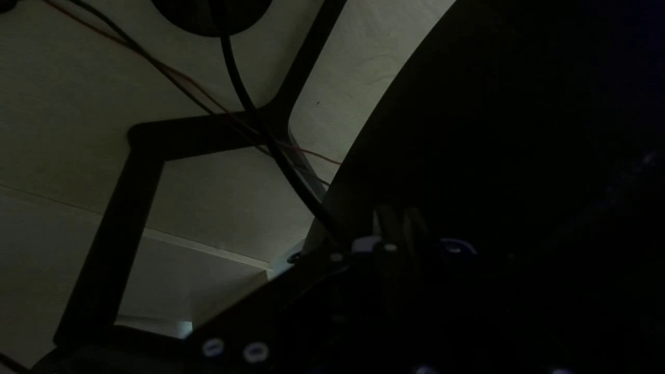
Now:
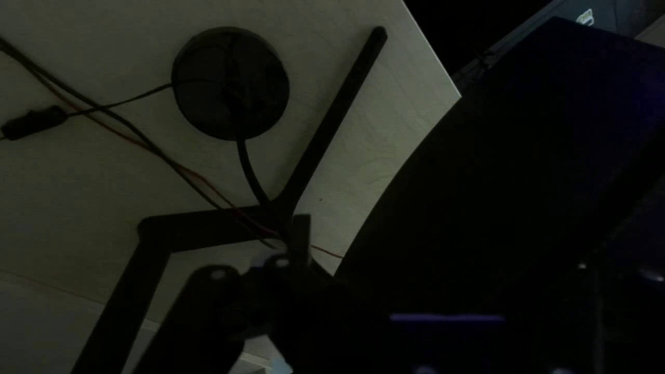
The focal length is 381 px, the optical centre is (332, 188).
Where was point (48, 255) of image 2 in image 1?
[36, 166]
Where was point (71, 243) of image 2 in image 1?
[58, 153]
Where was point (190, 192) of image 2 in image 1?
[179, 96]
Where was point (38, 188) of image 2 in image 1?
[11, 93]
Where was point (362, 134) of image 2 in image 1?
[362, 27]
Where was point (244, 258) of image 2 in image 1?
[241, 166]
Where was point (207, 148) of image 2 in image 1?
[192, 44]
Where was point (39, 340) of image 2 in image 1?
[43, 250]
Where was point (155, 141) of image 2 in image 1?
[133, 36]
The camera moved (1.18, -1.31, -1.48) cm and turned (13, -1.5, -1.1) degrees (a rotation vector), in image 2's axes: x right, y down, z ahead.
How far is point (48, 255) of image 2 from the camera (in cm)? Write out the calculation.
Match in image 1: (36, 166)
Lens distortion: small
With the camera's turn undone = (36, 166) rotated by (-13, 1.5, 1.1) degrees = (48, 247)
Parallax in y = 247 - 255 = -8 px, too small to triangulate
Depth by eye ~ 48.6 cm
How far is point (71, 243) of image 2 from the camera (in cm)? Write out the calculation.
Match in image 1: (58, 153)
Lens distortion: small
With the camera's turn undone = (58, 153) rotated by (-13, 1.5, 1.1) degrees = (72, 235)
Parallax in y = 235 - 243 = -8 px, too small to triangulate
Depth by eye ~ 48.3 cm
